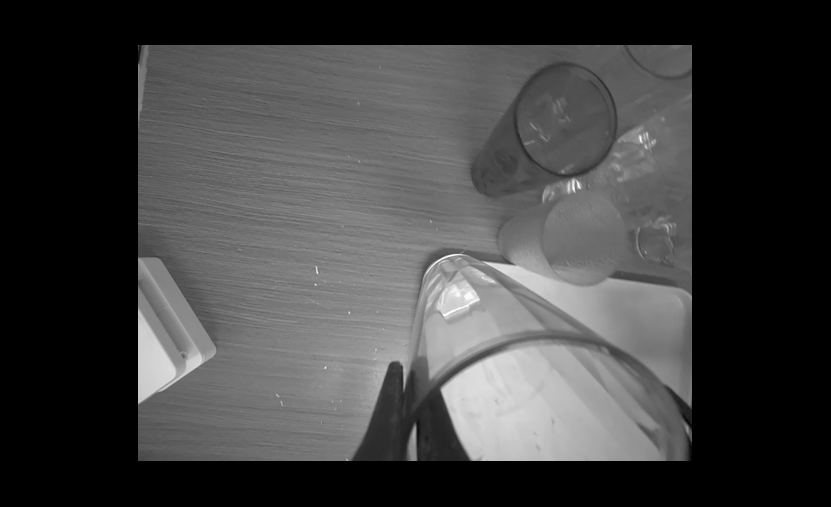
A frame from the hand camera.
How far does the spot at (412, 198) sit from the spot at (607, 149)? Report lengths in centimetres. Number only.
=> 20.0
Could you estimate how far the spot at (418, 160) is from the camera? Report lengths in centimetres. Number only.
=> 31.0
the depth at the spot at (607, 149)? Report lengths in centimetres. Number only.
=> 18.4
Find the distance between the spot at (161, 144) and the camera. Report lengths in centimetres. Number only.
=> 28.3
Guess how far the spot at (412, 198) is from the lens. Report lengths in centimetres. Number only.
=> 31.1
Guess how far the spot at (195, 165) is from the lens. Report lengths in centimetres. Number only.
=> 28.7
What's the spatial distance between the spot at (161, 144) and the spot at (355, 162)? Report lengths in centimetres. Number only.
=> 24.8
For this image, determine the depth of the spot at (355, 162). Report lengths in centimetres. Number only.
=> 30.3
